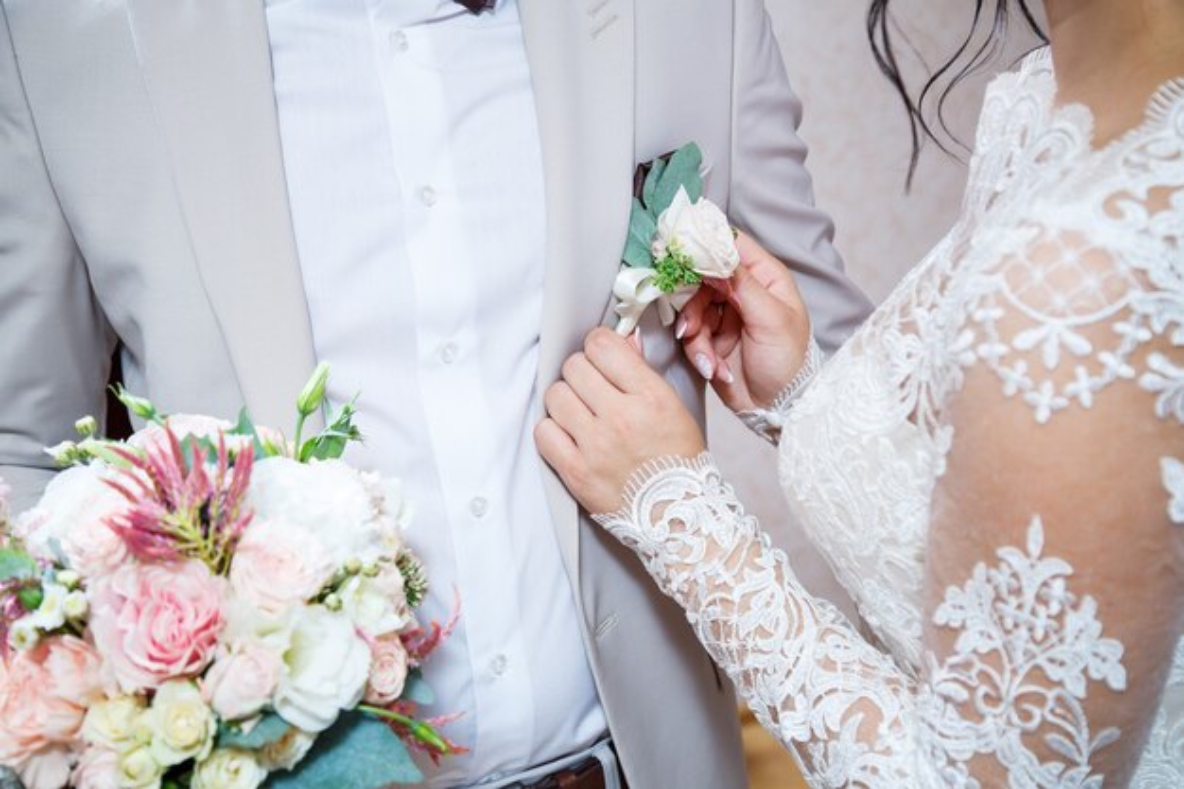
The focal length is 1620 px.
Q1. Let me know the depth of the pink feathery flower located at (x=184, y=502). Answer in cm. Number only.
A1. 85.4

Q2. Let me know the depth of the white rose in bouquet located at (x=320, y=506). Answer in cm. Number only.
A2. 90.1

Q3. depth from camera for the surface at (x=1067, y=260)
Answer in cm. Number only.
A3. 82.0

